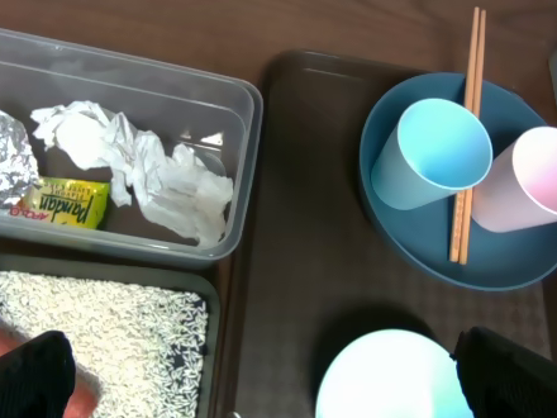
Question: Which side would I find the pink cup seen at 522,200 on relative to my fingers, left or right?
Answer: Right.

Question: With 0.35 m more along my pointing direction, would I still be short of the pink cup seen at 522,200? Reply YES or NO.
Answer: NO.

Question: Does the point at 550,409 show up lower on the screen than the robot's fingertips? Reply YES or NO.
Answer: YES.

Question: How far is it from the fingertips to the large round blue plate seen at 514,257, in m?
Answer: 0.347 m.

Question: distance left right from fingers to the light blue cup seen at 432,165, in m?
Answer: Right: 0.151 m.

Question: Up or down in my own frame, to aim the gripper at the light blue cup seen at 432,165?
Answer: Down.

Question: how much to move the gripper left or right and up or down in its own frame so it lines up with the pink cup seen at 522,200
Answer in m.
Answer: Right: 0.200 m, down: 0.063 m.

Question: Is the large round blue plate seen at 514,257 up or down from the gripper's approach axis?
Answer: Down.

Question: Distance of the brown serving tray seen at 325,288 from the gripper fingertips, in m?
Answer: 0.264 m.

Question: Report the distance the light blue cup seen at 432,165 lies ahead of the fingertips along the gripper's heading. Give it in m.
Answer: 0.273 m.

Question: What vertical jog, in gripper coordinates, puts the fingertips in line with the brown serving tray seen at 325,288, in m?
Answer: Down: 0.145 m.

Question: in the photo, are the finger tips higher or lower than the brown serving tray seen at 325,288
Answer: Lower.

